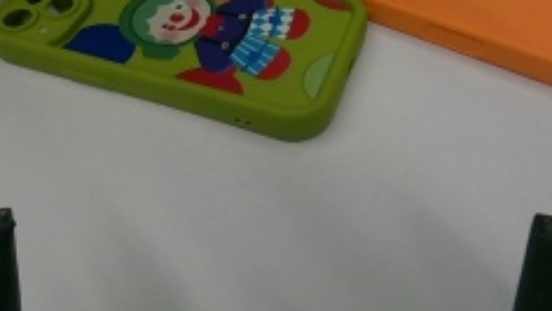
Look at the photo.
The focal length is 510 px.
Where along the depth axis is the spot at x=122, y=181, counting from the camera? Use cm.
The distance from the camera to the spot at x=122, y=181 is 17.5 cm.
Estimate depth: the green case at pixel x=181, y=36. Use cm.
The green case at pixel x=181, y=36 is at a depth of 20.3 cm.
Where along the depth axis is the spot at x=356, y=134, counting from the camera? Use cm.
The camera is separated from the spot at x=356, y=134 by 19.0 cm.
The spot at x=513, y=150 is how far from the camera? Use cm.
Looking through the camera, the spot at x=513, y=150 is about 18.7 cm away.
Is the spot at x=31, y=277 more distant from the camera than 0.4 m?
No
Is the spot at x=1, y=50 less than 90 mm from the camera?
No
